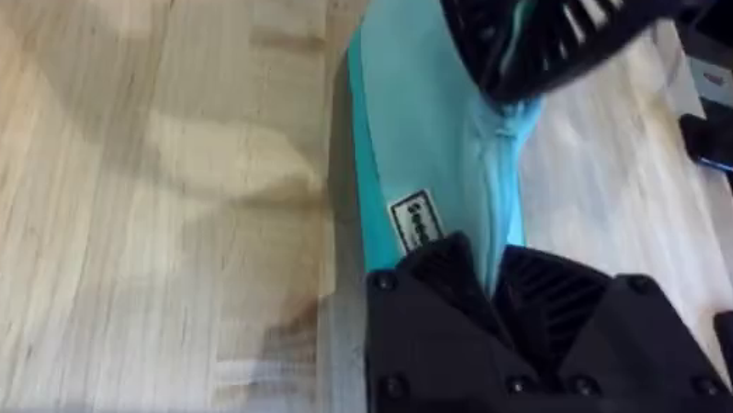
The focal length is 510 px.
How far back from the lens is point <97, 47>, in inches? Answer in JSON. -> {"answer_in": 10}
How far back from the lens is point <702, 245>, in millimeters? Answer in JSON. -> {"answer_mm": 391}
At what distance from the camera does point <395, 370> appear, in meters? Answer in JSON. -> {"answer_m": 0.12}
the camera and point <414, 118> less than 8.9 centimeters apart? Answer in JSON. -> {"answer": false}
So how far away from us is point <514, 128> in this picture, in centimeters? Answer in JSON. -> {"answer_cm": 19}
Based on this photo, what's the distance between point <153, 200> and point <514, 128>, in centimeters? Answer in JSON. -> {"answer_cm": 16}
